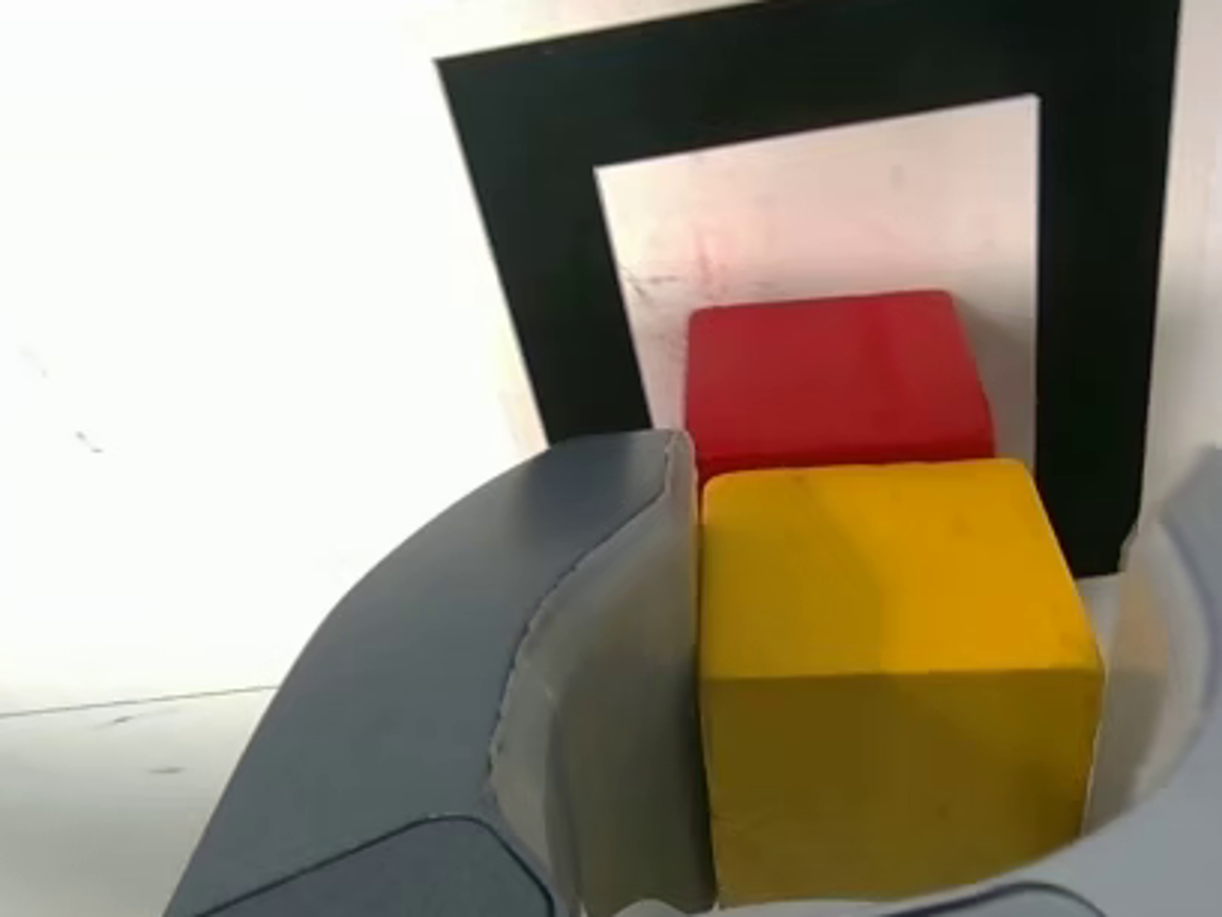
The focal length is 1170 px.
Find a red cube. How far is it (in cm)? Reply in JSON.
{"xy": [804, 382], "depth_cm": 15.8}
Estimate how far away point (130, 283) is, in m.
0.177
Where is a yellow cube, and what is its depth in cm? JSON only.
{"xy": [852, 780], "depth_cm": 11.7}
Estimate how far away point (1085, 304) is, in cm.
17.5
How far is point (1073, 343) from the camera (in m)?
0.179
